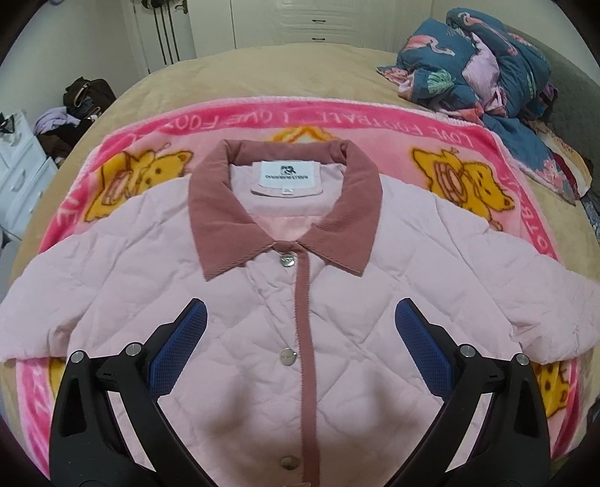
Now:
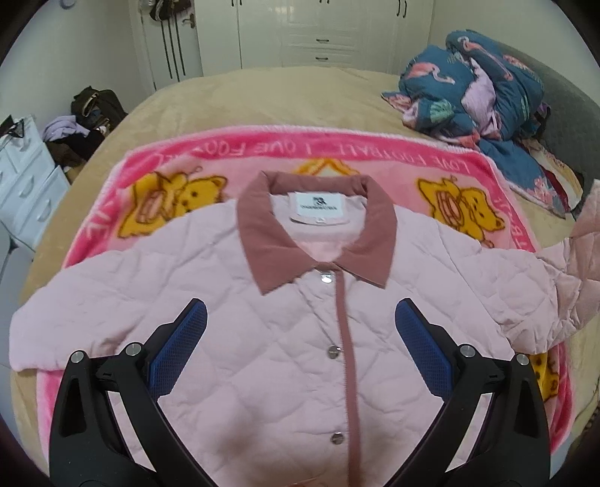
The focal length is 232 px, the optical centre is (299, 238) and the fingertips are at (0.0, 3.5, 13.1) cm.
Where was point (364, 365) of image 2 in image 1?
[328, 376]
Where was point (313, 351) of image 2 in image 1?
[262, 354]
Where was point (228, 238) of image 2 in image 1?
[178, 214]
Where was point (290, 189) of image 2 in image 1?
[256, 159]
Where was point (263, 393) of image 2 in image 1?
[201, 401]
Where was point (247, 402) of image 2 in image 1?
[185, 408]
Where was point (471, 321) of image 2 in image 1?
[477, 318]
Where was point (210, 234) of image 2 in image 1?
[160, 211]
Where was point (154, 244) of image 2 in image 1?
[108, 226]
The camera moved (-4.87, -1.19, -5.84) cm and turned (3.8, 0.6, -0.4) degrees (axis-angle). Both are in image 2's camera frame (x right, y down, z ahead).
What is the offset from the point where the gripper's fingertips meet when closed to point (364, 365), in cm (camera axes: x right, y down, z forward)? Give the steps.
Same point in image 1: (328, 376)
Lens distortion: too large to triangulate
Depth ≈ 21.6 cm
Right of the camera ≈ 7.0 cm
Down from the camera ≈ 13.7 cm
Offset = (right, down, depth) - fingertips = (7.0, 13.7, 21.6) - (0.0, 3.5, 13.1) = (7.0, 10.2, 8.5) cm
Between the fingers? no
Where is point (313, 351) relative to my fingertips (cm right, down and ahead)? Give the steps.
Same point in image 1: (262, 354)
Lens distortion: too large to triangulate
Depth ≈ 22.7 cm
Right of the camera ≈ 1.5 cm
Down from the camera ≈ 12.2 cm
Offset = (right, down, depth) - fingertips = (1.5, 12.2, 22.7) - (0.0, 3.5, 13.1) = (1.5, 8.7, 9.6) cm
Between the fingers? no
